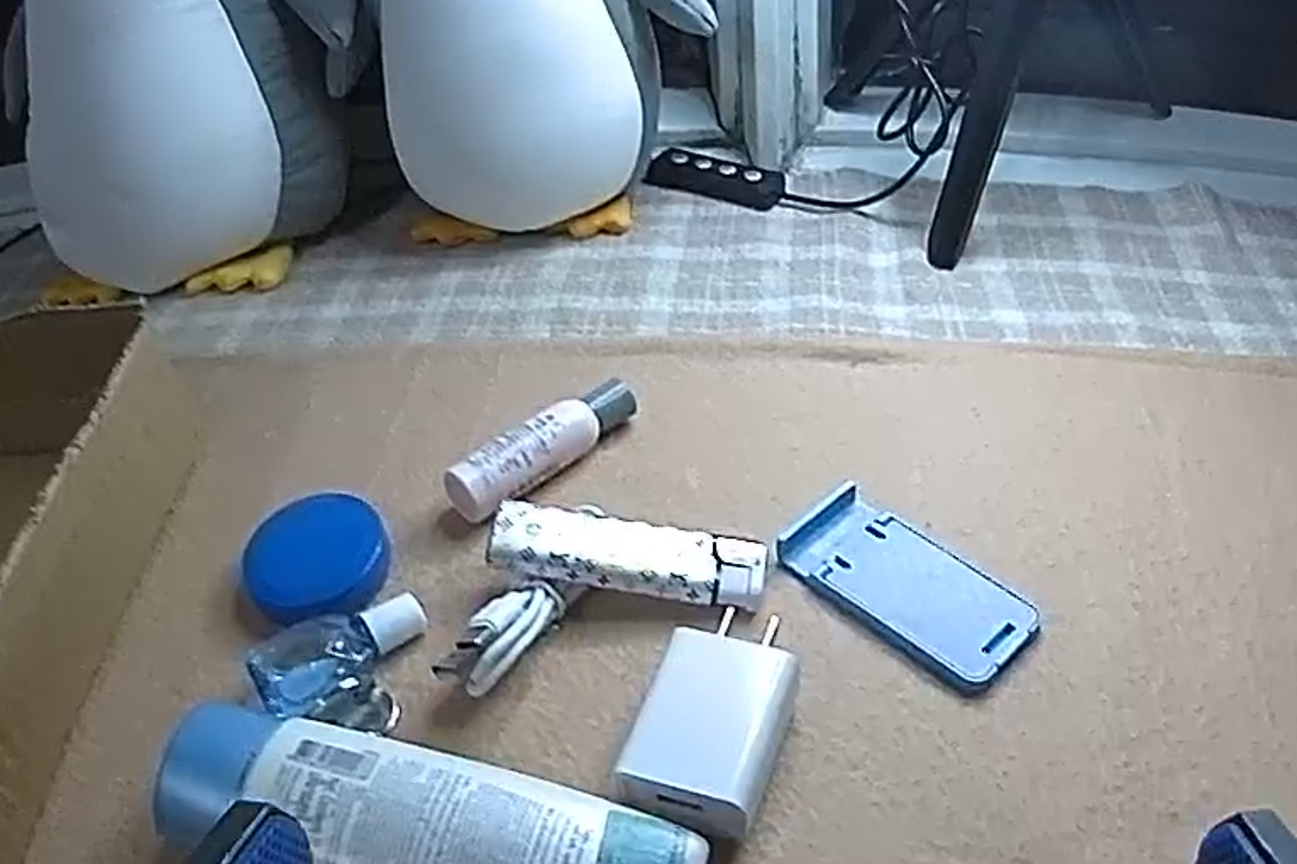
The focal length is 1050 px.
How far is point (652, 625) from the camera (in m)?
0.305
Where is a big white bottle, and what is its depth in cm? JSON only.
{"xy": [441, 844], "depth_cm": 22.7}
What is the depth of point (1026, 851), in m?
0.251
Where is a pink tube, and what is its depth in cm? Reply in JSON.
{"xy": [537, 446], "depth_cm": 33.8}
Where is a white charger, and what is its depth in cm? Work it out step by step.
Pixel: (706, 734)
Edge pixels: (648, 690), (780, 751)
Size in the image = sqrt((780 - 648)^2 + (751 - 690)^2) = 145 px
Real size: about 3.7 cm
Distance from the camera = focal length * real size / size in the image = 1050 * 3.7 / 145 = 26.8 cm
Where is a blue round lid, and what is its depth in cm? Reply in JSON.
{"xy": [317, 556], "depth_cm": 31.1}
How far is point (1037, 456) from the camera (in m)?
0.352
